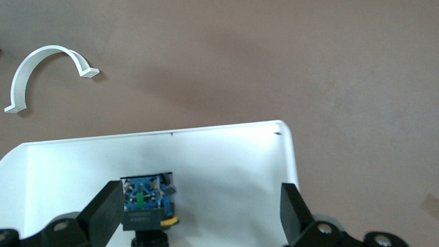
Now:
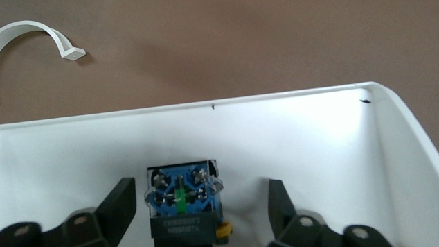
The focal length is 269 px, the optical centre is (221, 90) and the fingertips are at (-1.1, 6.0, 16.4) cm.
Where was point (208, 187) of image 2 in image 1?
[158, 192]
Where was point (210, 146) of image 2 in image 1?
[169, 162]
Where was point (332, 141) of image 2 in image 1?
[248, 163]
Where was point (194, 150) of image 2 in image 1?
[158, 165]
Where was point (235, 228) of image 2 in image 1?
[183, 219]
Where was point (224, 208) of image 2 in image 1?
[176, 205]
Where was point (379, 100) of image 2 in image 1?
[283, 134]
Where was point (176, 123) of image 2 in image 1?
[146, 145]
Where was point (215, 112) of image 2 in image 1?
[173, 138]
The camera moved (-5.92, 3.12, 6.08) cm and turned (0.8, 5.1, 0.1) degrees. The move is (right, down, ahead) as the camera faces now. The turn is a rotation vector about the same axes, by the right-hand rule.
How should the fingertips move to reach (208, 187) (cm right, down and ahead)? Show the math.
Match in image 1: (158, 192)
Lens distortion: small
With the camera's turn undone = (158, 192) rotated by (-0.8, -5.1, -0.1) degrees = (132, 199)
Parallax in x = 132 - 208 = -76 px
Pixels from centre = 132 - 221 = -89 px
Depth = (focal length * move right - pixels from centre * move ahead) / parallax = (269 * (-5.92) - (-89) * 6.08) / (-76) = (-1592.48 - (-541.12)) / (-76) = -1051.36 / (-76) = 13.8 cm
Right of the camera = (x - centre x) * depth / focal length = (208 - 221) * 13.8 / 269 = -0.7 cm
Down from the camera = (y - centre y) * depth / focal length = (187 - 90) * 13.8 / 269 = 5.0 cm
Offset = (right, down, depth) - fingertips = (-0.7, 5.0, 13.8) - (-1.1, 6.0, 16.4) = (0.4, -1.0, -2.6) cm
Between the fingers? maybe
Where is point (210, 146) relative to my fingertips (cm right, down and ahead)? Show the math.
Match in image 1: (169, 162)
Lens distortion: small
With the camera's turn undone = (169, 162) rotated by (-0.8, -5.1, -0.1) degrees = (144, 168)
Parallax in x = 144 - 210 = -66 px
Pixels from centre = 144 - 221 = -77 px
Depth = (focal length * move right - pixels from centre * move ahead) / parallax = (269 * (-5.92) - (-77) * 6.08) / (-66) = (-1592.48 - (-468.16)) / (-66) = -1124.32 / (-66) = 17.0 cm
Right of the camera = (x - centre x) * depth / focal length = (210 - 221) * 17.0 / 269 = -0.7 cm
Down from the camera = (y - centre y) * depth / focal length = (146 - 90) * 17.0 / 269 = 3.5 cm
Offset = (right, down, depth) - fingertips = (-0.7, 3.5, 17.0) - (-1.1, 6.0, 16.4) = (0.4, -2.5, 0.6) cm
Between the fingers? no
